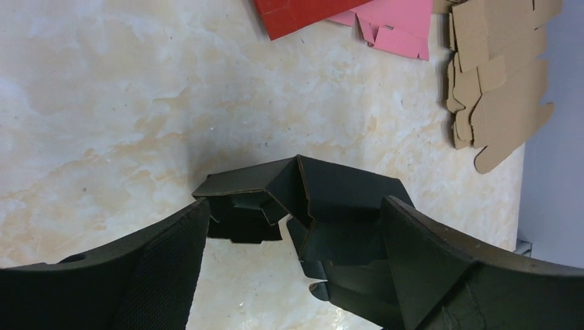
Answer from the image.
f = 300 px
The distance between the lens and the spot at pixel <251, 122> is 26.4 cm.
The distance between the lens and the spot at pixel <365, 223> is 15.5 cm.
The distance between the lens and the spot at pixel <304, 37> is 28.2 cm.
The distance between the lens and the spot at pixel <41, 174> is 19.0 cm.
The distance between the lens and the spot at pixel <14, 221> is 18.6 cm.
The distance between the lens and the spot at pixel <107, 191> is 21.1 cm.
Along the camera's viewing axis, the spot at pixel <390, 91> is 35.5 cm out.
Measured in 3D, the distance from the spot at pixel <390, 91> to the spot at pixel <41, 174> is 33.6 cm.
